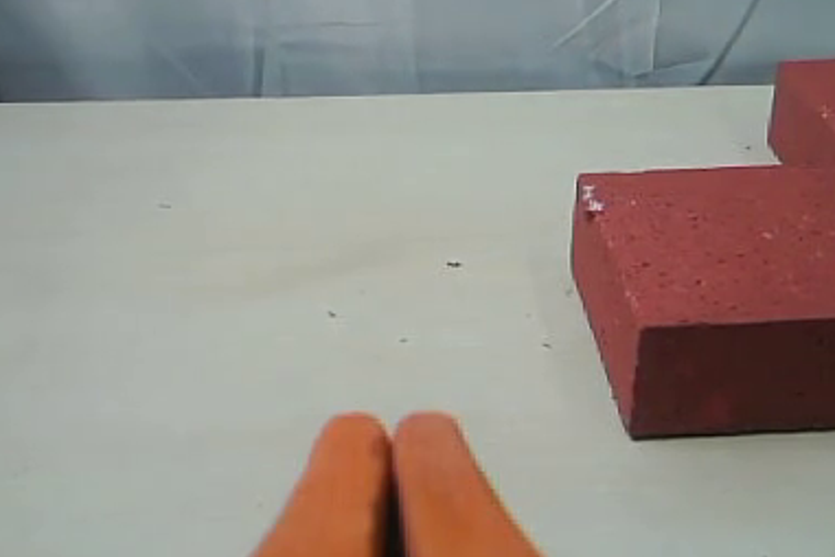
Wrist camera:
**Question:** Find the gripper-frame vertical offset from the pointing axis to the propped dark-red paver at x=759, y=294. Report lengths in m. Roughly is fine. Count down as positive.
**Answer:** 0.09

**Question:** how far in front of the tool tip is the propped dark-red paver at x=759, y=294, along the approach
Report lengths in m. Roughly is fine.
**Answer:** 0.26

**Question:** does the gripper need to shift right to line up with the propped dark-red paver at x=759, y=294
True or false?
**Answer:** True

